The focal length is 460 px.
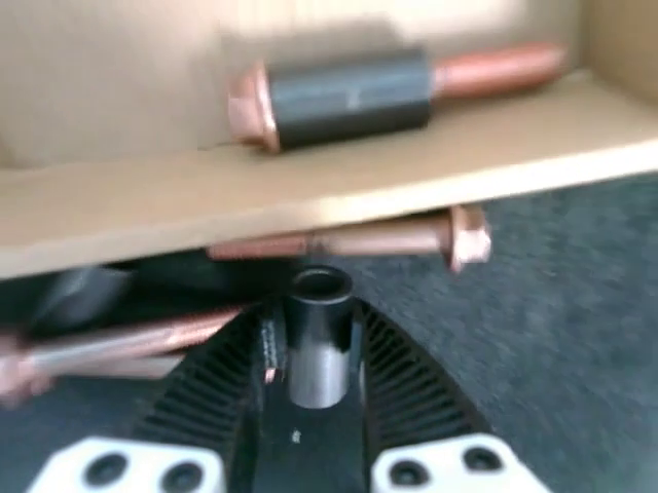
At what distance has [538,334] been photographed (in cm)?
15.8

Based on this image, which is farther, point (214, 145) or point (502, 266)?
point (502, 266)

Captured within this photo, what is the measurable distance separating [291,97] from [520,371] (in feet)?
0.417

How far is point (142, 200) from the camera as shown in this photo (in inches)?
3.88

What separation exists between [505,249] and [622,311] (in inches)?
1.94

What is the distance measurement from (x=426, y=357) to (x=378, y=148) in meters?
0.048

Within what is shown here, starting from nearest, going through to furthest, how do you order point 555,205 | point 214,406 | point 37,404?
point 214,406
point 555,205
point 37,404

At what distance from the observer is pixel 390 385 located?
0.098 m

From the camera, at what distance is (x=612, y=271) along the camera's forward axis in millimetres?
146

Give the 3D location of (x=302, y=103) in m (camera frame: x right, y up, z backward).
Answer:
(-0.008, 0.031, -0.101)

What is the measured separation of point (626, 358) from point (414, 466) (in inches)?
5.00

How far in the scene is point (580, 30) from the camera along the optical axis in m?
0.112

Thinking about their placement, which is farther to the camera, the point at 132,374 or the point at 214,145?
the point at 132,374

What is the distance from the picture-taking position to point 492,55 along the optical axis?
0.107 m

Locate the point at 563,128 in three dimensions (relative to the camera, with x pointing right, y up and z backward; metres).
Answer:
(0.045, 0.024, -0.095)

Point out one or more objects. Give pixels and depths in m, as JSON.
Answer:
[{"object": "sleeve", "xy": [317, 355], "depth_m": 0.125}, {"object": "bolt", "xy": [411, 238], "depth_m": 0.132}, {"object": "box", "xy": [205, 205], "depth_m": 0.092}]

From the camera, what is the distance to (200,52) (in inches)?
4.26

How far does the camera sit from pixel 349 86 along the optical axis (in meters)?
0.100
